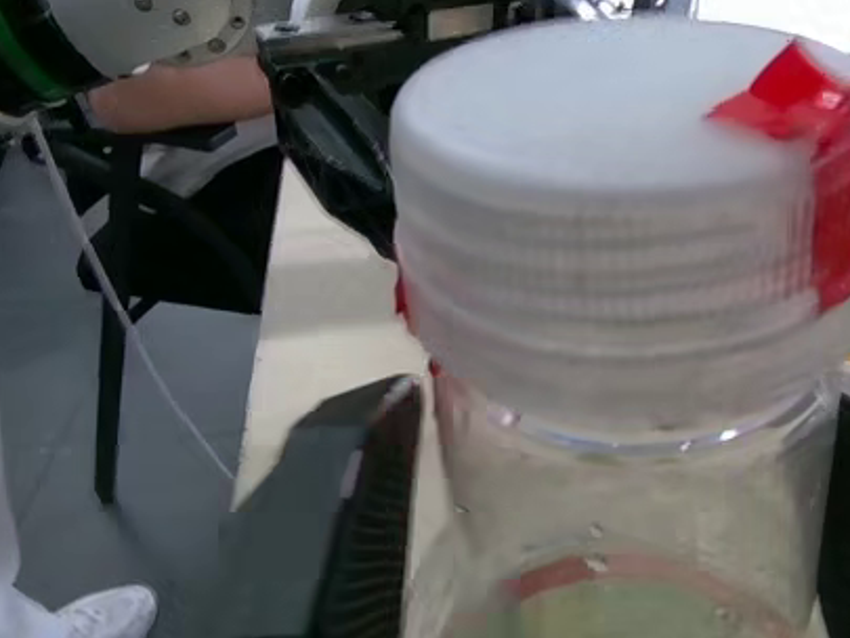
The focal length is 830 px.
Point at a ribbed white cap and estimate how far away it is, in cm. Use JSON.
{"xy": [607, 244], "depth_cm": 5.9}
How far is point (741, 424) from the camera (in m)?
0.069
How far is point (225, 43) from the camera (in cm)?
27.7
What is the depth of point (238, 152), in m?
0.894
